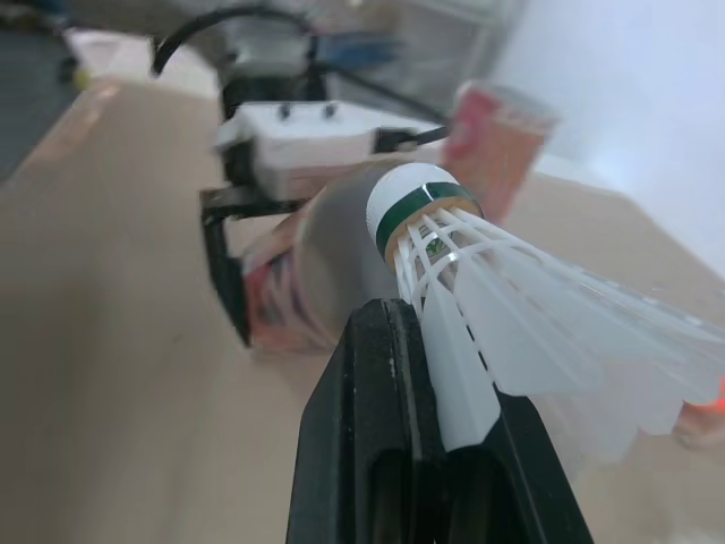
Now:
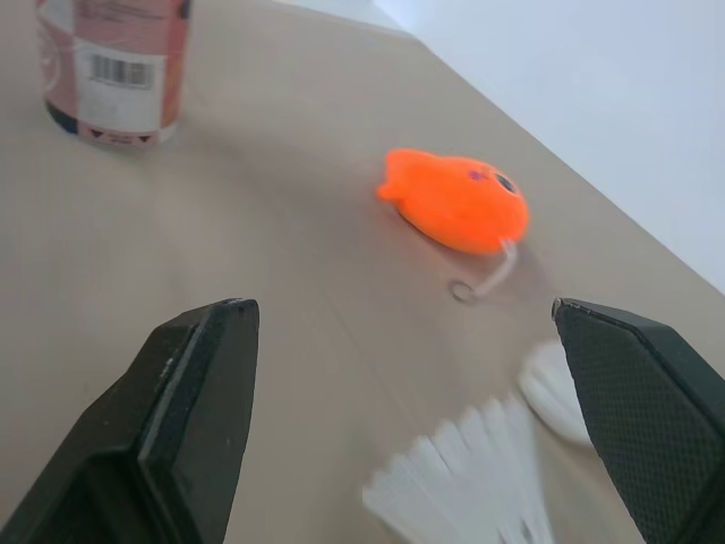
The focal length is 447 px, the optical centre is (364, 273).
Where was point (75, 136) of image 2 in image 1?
hidden
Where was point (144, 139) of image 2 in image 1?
hidden
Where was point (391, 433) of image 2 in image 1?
[622, 527]
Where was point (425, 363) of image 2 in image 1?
[644, 482]
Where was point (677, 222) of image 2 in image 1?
out of view
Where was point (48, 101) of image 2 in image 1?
hidden
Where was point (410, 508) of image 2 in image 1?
out of view
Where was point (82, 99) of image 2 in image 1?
hidden
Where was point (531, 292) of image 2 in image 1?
out of view
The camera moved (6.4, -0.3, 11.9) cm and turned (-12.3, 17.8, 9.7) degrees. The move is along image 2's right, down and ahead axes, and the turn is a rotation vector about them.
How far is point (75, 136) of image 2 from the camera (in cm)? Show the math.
In image 1: hidden, so can't triangulate
Depth ≈ 24.4 cm
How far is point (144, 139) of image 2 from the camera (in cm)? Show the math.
In image 1: hidden, so can't triangulate
Depth ≈ 25.6 cm
